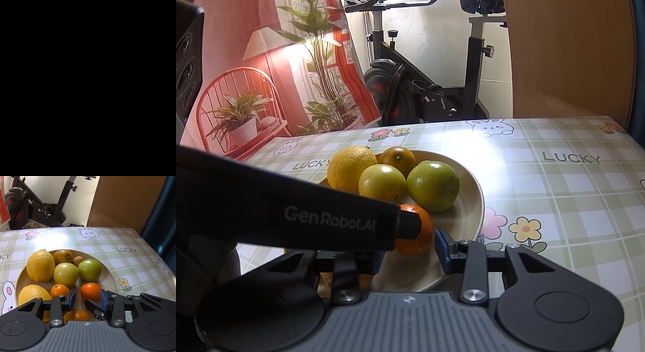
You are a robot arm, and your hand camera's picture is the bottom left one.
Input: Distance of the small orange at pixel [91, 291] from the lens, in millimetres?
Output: The small orange at pixel [91, 291] sits about 158 mm away.
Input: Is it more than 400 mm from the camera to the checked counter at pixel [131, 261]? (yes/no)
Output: No
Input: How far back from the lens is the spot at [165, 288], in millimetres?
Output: The camera is 263 mm from the spot at [165, 288].
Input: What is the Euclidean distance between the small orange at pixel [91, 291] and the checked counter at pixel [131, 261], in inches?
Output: They're about 8.0 in apart.
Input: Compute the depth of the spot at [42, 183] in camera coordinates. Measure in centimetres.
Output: Roughly 82.8 cm from the viewpoint.
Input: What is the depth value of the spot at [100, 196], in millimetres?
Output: 437 mm or so.
